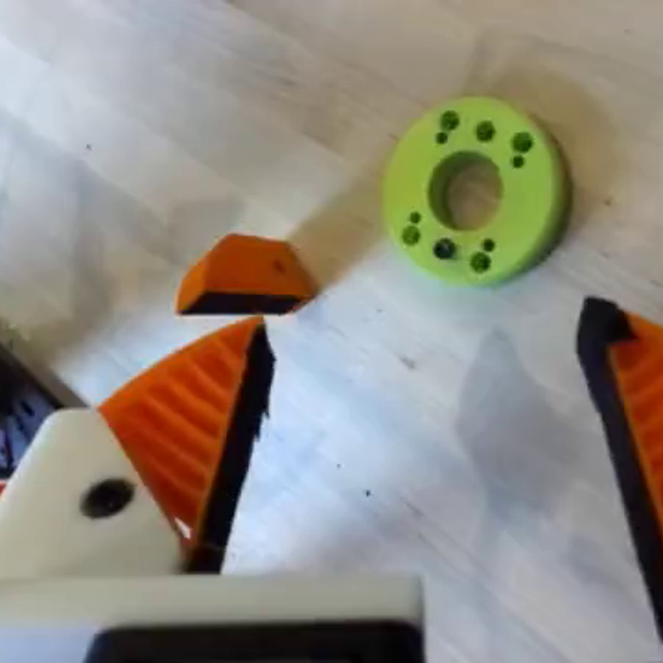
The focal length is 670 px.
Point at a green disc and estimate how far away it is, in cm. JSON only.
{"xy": [474, 127], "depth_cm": 32.5}
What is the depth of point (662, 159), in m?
0.307
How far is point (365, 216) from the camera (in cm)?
37.1
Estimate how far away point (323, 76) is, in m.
0.389
